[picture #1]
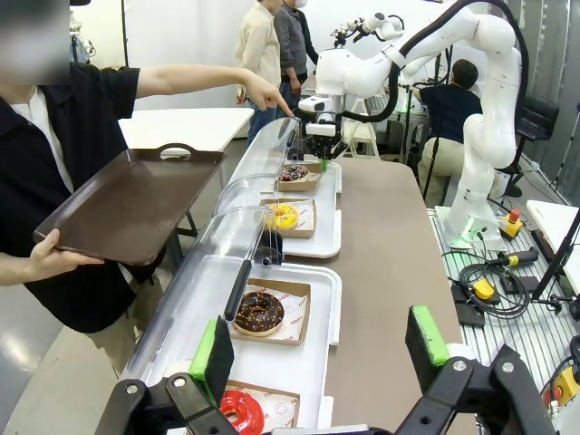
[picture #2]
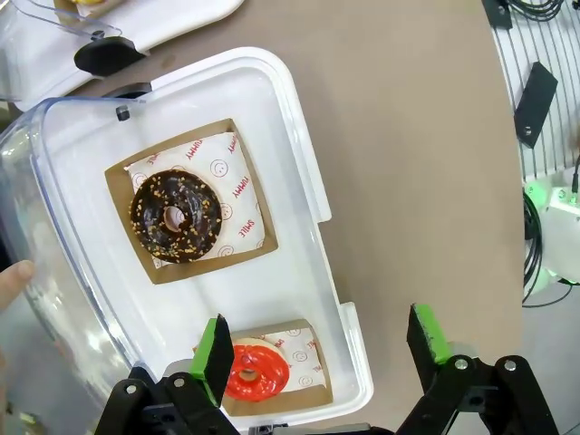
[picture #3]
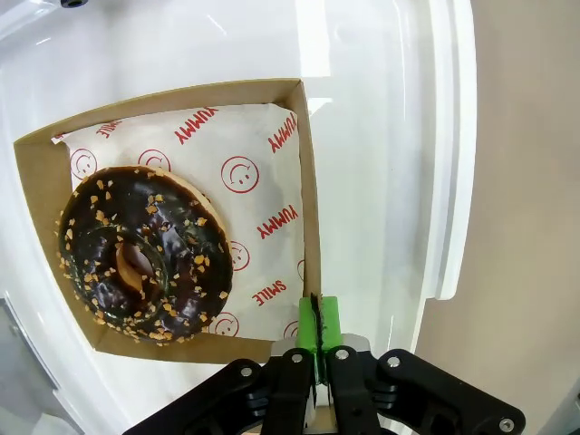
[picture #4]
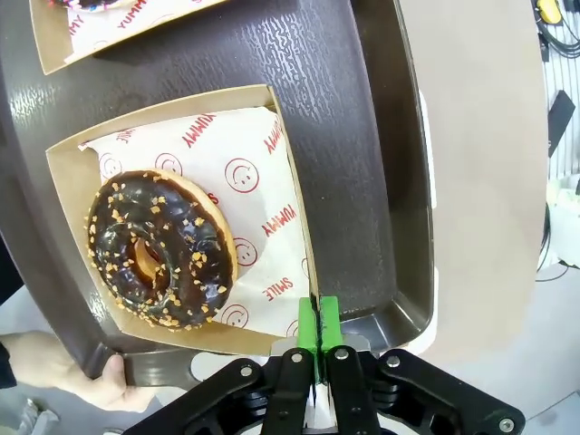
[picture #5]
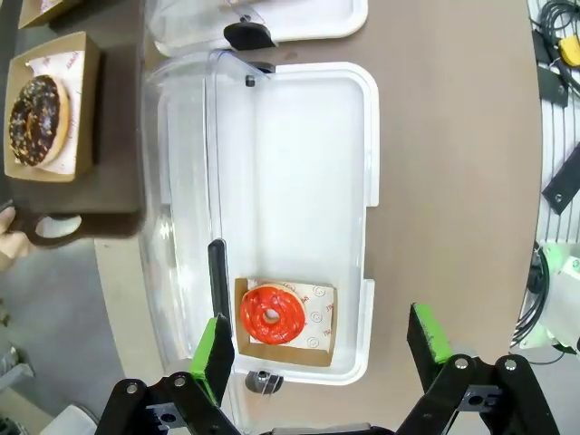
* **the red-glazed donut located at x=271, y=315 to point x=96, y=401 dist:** 2481 millimeters
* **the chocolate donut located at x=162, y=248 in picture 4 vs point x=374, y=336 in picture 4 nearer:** the chocolate donut located at x=162, y=248 in picture 4
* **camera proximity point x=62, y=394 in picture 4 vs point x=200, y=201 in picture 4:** point x=200, y=201 in picture 4
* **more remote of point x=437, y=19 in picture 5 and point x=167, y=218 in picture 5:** point x=167, y=218 in picture 5
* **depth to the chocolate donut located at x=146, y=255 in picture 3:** 129 millimeters
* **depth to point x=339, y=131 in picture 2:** 314 millimeters
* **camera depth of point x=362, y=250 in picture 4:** 235 millimeters
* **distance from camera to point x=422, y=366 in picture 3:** 90 millimeters
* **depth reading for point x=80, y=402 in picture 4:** 1990 millimeters
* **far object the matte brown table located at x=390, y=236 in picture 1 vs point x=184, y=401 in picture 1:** the matte brown table located at x=390, y=236 in picture 1
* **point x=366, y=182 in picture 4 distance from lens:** 217 millimeters
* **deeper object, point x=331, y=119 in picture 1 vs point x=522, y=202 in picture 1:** point x=522, y=202 in picture 1
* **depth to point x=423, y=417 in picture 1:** 68 millimeters
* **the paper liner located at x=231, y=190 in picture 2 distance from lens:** 324 millimeters
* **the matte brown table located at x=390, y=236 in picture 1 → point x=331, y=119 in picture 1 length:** 332 millimeters
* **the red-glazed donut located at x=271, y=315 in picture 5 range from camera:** 454 millimeters
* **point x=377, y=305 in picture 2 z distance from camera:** 371 millimeters
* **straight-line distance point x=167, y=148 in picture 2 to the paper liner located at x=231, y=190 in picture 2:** 77 millimeters
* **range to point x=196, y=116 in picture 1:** 1559 millimeters
